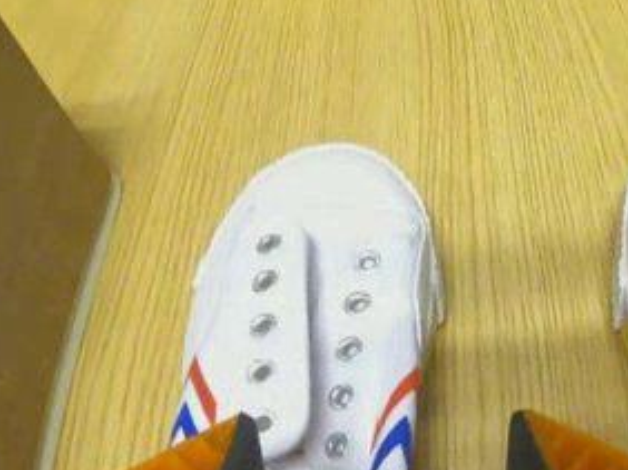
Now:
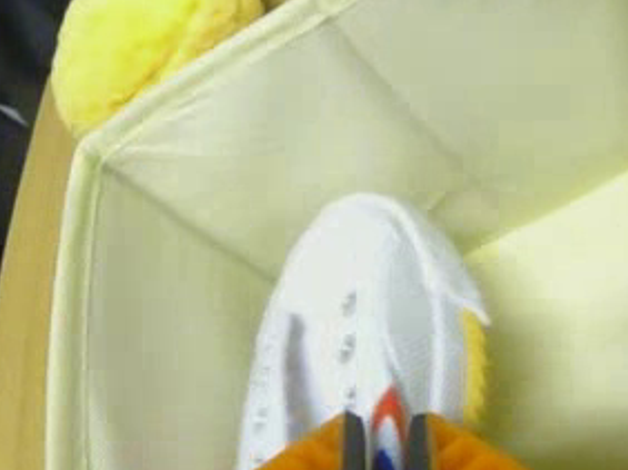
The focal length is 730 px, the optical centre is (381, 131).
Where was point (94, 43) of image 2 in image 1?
out of view
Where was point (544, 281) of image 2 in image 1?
out of view
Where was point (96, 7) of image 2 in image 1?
out of view
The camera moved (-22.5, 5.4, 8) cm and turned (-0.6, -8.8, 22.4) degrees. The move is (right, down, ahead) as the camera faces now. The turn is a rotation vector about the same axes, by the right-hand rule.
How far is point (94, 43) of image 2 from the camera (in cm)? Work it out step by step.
Same point in image 1: out of view, so can't triangulate
Depth by eye ≈ 43.9 cm
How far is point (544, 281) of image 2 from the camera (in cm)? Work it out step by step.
Same point in image 1: out of view, so can't triangulate
Depth by eye ≈ 28.4 cm
